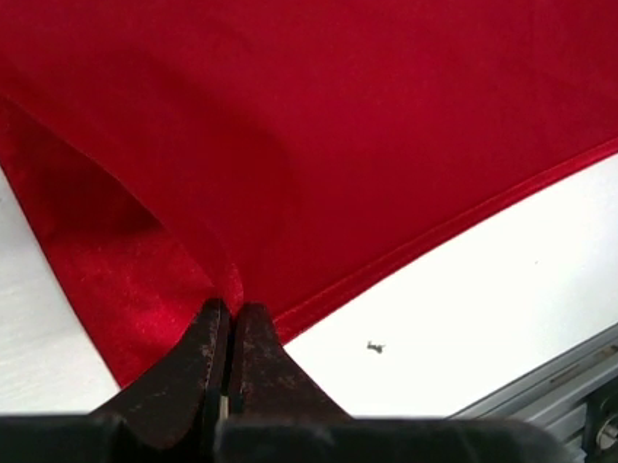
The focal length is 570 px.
- Checking: how far is pixel 382,214 from my camera right now? Report lengths in mm.
- Roughly 252 millimeters.
- Range to pixel 252,98? Report lengths in mm.
- Roughly 203 millimeters.
- What's the distance to pixel 117,408 from the camera position? Report lengths in mm.
- Roughly 77 millimeters.
